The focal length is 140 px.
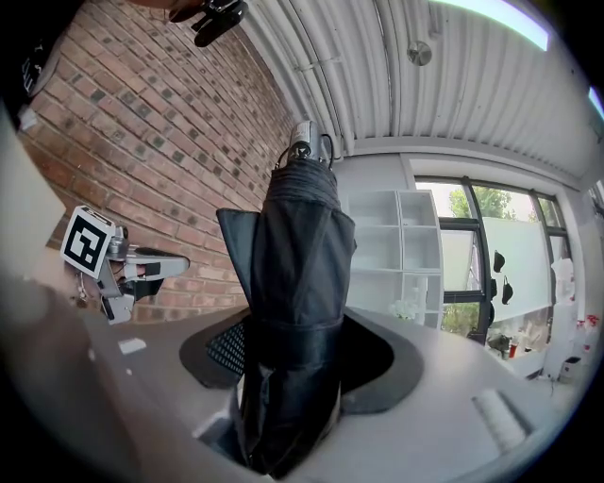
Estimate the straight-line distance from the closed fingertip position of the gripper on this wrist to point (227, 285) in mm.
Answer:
615

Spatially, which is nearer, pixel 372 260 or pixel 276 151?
pixel 276 151

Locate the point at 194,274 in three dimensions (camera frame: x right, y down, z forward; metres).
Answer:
(-0.400, 0.140, 0.455)

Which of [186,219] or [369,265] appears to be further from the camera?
[369,265]

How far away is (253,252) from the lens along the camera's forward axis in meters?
0.08

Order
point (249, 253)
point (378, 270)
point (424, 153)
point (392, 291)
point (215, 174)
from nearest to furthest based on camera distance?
point (249, 253) < point (215, 174) < point (378, 270) < point (392, 291) < point (424, 153)

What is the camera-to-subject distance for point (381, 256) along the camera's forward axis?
1.10m

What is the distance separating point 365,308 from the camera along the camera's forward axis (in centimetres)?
106.1

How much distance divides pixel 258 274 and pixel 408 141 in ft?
6.70

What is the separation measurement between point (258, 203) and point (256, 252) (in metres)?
0.74

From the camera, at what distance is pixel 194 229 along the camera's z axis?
1.497ft

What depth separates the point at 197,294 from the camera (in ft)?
1.51

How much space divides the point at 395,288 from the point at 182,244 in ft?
4.21

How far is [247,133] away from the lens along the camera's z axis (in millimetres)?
638

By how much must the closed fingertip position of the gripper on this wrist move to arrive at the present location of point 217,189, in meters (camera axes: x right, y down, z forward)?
(-0.344, -0.257, 0.425)

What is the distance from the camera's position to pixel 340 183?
1.58 metres

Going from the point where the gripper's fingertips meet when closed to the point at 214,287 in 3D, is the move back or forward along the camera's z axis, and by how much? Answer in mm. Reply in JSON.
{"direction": "forward", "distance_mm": 427}

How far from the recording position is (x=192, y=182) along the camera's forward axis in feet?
1.40

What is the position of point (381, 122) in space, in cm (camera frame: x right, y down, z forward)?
(89.7, -129.4, 121.0)

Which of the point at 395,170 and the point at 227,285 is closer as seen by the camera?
the point at 227,285

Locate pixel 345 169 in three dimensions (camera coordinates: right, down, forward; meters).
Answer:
(0.543, -0.838, 1.607)

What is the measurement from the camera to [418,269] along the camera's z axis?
761 mm

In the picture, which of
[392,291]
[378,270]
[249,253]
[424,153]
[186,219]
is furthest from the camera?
[424,153]

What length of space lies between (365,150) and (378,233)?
107.4cm

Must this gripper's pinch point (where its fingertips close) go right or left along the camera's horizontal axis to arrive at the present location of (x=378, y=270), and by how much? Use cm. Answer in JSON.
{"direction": "right", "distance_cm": 52.8}

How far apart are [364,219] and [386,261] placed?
43.0 centimetres

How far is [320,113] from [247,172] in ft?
2.97
